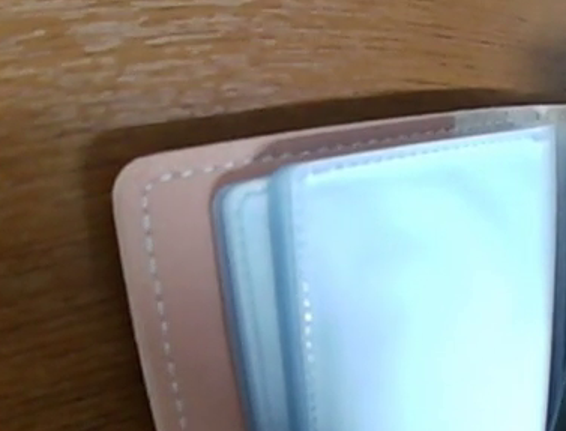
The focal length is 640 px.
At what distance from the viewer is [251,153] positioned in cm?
8.5

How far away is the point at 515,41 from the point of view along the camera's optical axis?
0.371ft

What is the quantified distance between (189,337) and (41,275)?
2.2 centimetres

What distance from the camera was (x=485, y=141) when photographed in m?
0.096

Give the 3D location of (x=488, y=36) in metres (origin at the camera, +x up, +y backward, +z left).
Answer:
(0.034, -0.109, -0.037)

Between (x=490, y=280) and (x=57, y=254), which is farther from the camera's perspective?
(x=490, y=280)

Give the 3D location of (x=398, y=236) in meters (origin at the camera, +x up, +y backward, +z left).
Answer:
(-0.003, -0.090, -0.017)

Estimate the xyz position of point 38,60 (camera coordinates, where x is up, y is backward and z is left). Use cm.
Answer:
(2.0, -7.4, 3.1)

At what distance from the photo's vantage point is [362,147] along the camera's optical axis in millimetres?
93

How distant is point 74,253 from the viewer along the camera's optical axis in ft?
0.261

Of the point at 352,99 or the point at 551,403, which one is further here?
the point at 551,403

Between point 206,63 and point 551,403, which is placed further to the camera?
point 551,403

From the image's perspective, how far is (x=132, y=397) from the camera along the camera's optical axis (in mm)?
86

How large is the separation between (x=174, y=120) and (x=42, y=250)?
0.024 m

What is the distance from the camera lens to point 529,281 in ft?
0.343

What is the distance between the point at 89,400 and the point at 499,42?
93 millimetres

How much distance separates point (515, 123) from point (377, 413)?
5.7cm

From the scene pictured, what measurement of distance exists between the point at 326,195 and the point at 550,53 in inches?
2.62

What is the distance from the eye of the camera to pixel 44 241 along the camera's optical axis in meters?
0.077

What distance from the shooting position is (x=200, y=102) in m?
0.085

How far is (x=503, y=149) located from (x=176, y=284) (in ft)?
0.181
